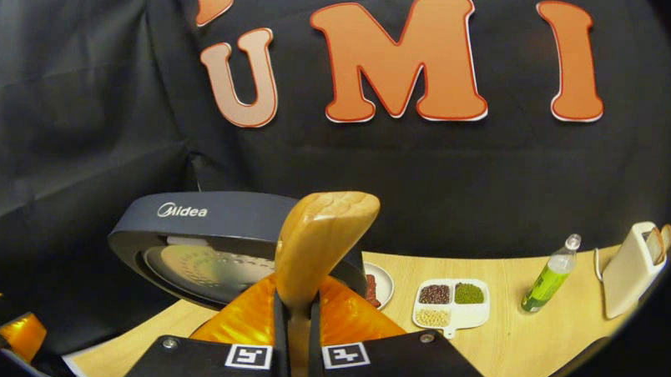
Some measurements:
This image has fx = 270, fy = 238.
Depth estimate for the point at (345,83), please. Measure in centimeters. about 56.7 centimeters
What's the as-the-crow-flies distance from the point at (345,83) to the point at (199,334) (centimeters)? about 59.7 centimeters
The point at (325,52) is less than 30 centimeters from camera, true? no
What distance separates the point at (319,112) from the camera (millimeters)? about 623 millimeters
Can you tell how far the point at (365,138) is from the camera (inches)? about 24.3 inches
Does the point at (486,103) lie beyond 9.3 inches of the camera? yes
